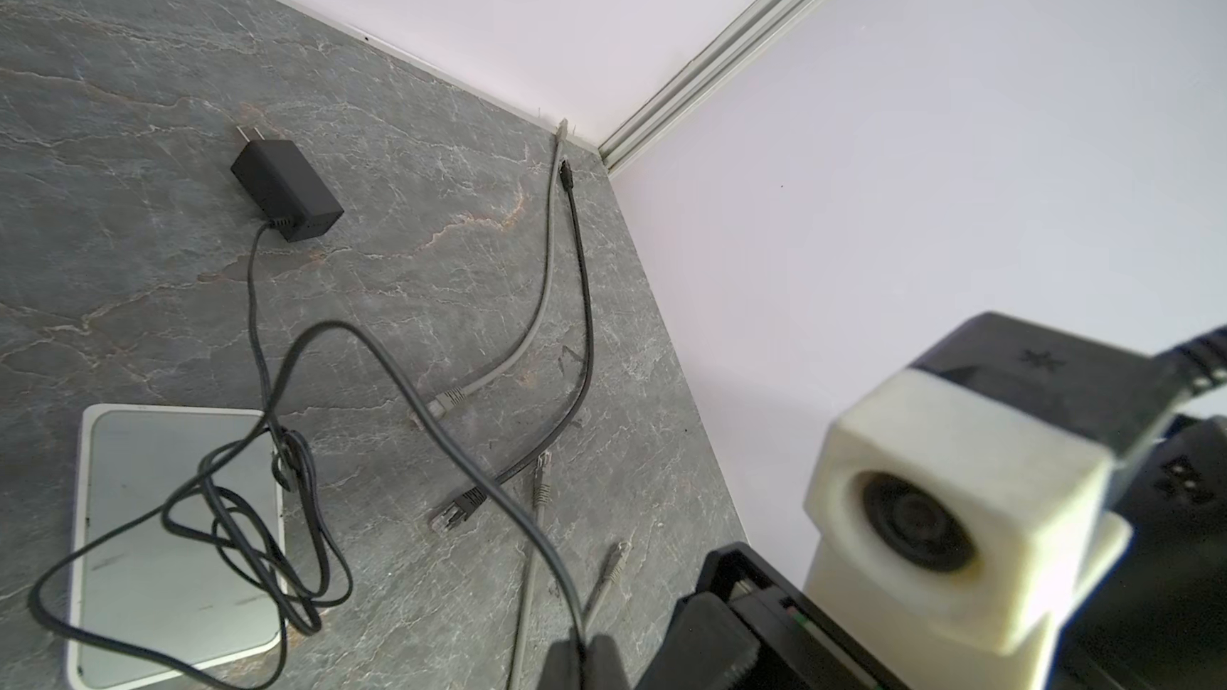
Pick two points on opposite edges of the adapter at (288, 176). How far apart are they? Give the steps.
Physical span ≈ 4.1 cm
Edge pixels: (254, 202), (308, 162)
Span in pixels = √((308 − 254)² + (202 − 162)²) = 67 px
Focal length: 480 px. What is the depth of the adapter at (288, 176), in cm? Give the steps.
Distance = focal length × physical span ÷ span in pixels = 480 × 4.1 ÷ 67 = 29.4 cm
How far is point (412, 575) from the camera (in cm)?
28.8
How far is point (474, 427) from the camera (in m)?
0.361
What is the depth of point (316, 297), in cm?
30.5
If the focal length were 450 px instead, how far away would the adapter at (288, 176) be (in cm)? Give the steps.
Distance = focal length × physical span ÷ span in pixels = 450 × 4.1 ÷ 67 = 27.5 cm
